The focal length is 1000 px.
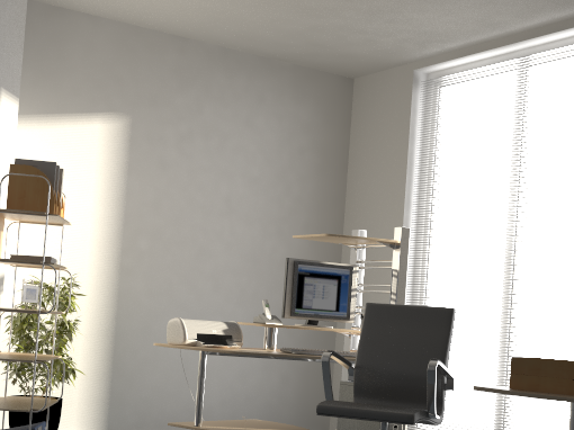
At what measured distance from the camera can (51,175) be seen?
17.8ft

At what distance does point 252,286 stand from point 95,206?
142 centimetres

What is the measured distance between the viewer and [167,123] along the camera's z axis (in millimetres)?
7566

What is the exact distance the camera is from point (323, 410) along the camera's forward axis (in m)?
4.68

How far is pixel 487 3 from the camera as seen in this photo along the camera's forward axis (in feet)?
20.7

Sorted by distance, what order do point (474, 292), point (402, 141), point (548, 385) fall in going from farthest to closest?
point (402, 141)
point (474, 292)
point (548, 385)

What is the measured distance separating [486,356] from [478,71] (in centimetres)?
208

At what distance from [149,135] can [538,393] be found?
4.67 meters

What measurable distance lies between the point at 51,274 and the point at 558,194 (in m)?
3.50

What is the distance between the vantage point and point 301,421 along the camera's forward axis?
805 centimetres

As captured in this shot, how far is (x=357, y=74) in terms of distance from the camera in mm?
8361

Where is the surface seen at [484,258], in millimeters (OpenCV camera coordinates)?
(1426, 311, 7137)

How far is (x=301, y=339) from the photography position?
8092mm

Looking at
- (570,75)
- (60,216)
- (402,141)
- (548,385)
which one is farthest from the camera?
(402,141)

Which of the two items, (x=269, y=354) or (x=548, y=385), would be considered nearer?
(x=548, y=385)

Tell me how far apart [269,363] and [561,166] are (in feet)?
9.20

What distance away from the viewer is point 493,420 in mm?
6848

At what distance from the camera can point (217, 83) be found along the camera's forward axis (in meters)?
7.81

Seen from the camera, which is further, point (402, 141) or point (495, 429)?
point (402, 141)

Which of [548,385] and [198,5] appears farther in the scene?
[198,5]

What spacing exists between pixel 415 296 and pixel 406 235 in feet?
4.74

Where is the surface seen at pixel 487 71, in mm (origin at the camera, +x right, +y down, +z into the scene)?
(1447, -1031, 7206)

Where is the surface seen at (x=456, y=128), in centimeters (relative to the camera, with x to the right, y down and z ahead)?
(126, -64, 743)
